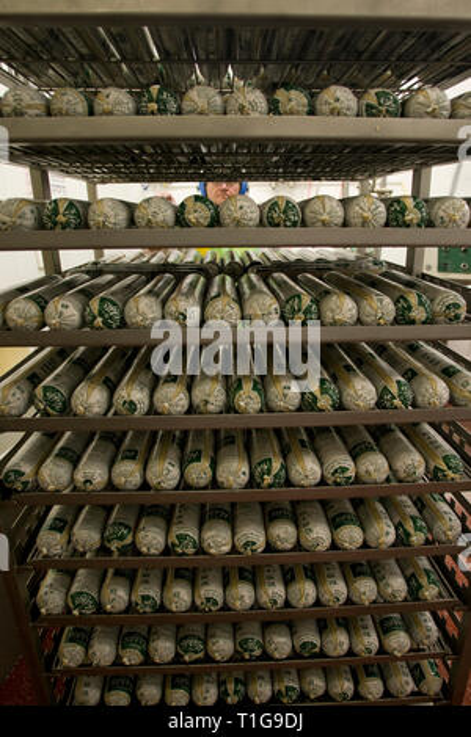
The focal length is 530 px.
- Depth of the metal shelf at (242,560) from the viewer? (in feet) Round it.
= 4
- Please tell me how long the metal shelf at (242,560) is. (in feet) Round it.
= 3
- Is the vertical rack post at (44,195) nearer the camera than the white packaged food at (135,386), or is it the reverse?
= white packaged food
